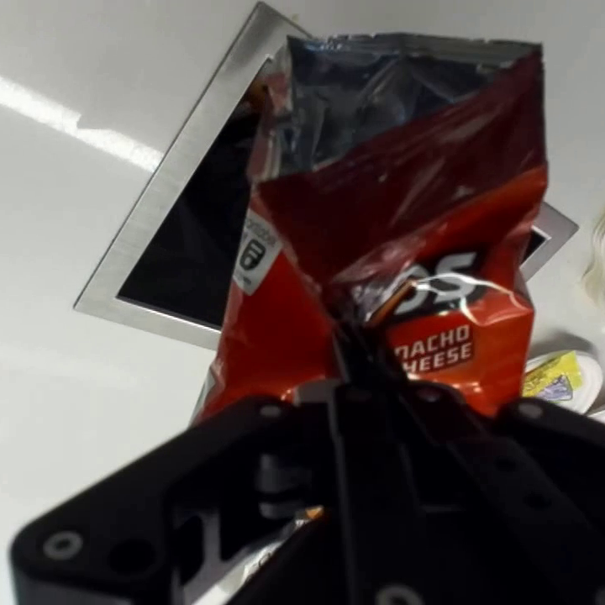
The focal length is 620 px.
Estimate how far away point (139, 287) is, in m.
0.352
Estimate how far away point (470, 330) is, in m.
0.157
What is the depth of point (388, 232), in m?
0.144
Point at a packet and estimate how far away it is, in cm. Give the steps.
Position in the image: (400, 160)
Opposite edges: (245, 220), (524, 248)
Size in pixels = √((524 - 245)² + (248 - 220)²) = 280 px
Real size ≈ 6.9 cm
Distance from the camera = focal length × real size / size in pixels = 620 × 6.9 / 280 = 15.3 cm
